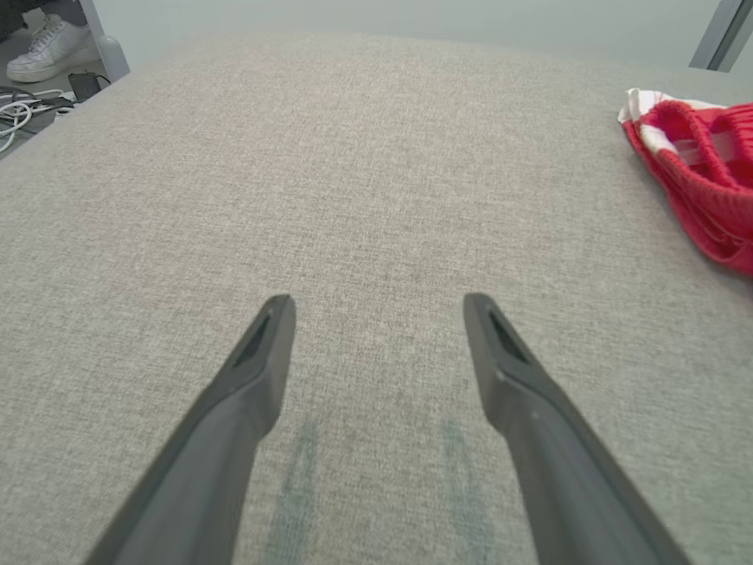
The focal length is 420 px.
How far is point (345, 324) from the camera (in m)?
0.16
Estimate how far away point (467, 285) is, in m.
0.17
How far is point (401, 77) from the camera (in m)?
0.31
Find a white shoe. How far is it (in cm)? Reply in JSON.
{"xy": [61, 50], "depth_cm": 114.4}
